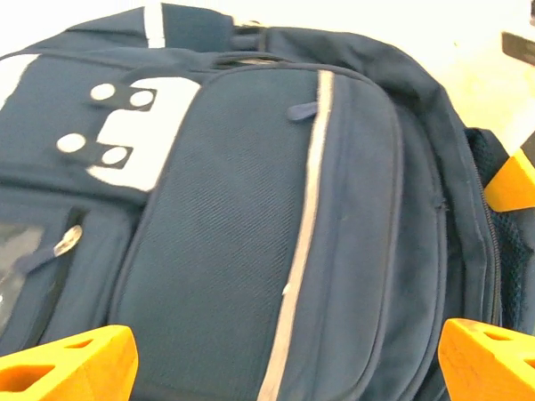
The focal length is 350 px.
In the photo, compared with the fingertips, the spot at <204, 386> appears lower.
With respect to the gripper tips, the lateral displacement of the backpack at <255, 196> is 2.0 cm to the left.
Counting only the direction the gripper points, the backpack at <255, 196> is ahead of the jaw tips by 13.3 cm.
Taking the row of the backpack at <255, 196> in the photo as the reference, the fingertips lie below it.
